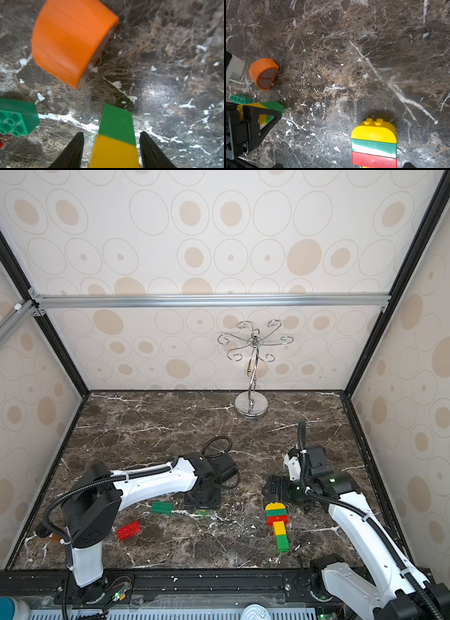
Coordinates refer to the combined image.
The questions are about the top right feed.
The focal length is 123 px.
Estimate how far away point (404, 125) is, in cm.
18.4
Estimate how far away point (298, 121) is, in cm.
27.0
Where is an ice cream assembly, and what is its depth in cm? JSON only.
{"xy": [374, 152], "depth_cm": 17.4}
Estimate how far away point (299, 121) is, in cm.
26.9
